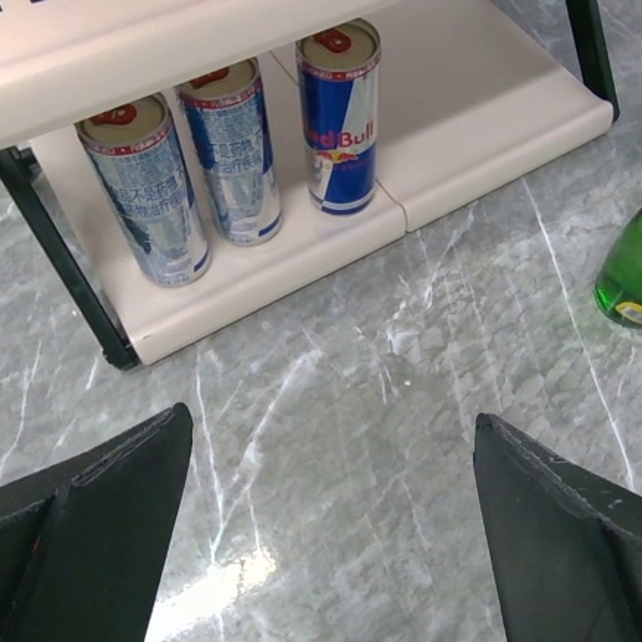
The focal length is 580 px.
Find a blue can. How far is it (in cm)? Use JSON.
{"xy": [337, 59], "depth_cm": 34.1}
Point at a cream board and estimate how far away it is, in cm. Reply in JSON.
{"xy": [459, 135], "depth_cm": 49.6}
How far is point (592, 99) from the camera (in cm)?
51.8
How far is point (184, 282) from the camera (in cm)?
41.6
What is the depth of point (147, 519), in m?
0.120
